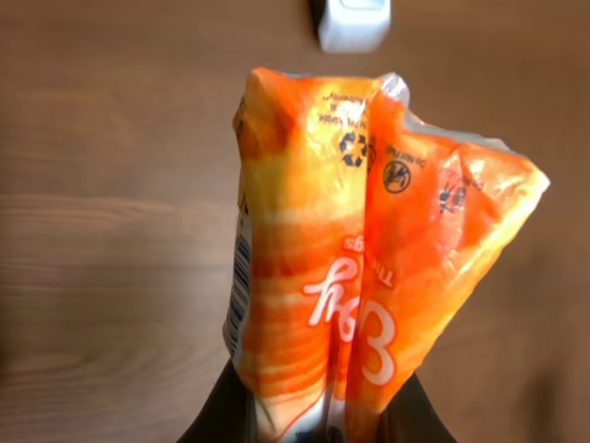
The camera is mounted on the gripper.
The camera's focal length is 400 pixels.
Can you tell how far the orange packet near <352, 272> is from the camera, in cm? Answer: 6.0
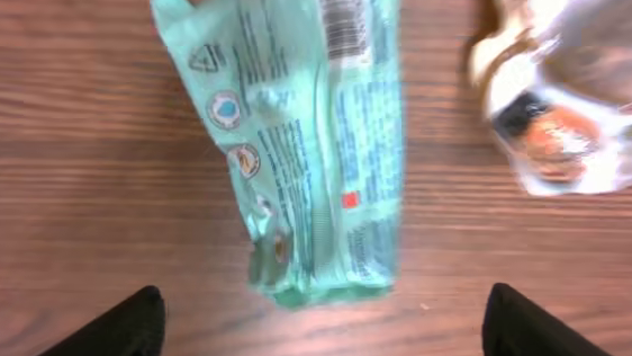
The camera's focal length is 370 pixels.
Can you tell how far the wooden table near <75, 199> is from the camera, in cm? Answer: 16.0
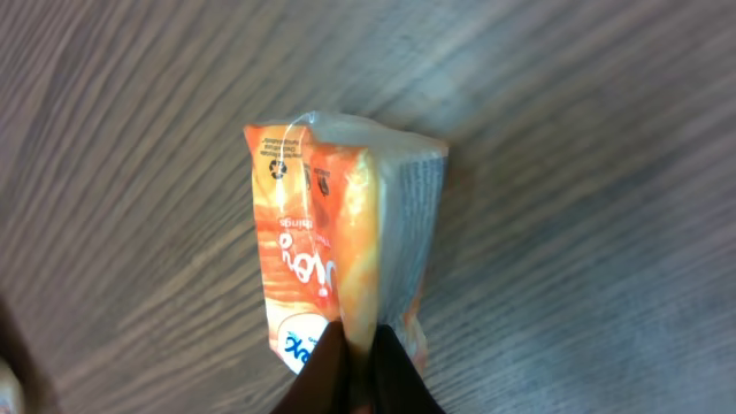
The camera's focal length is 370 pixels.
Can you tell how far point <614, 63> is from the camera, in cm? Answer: 11.5
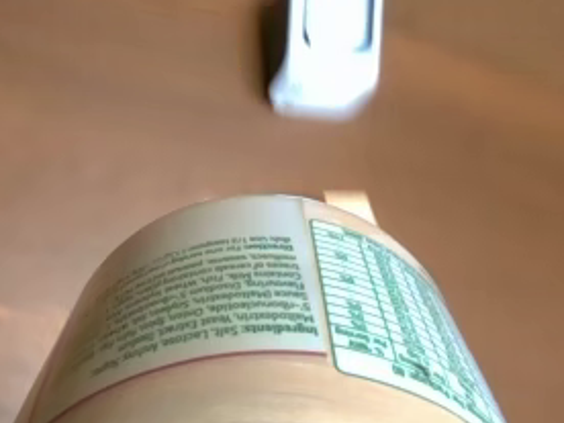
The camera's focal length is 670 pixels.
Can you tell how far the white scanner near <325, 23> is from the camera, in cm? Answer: 57.9
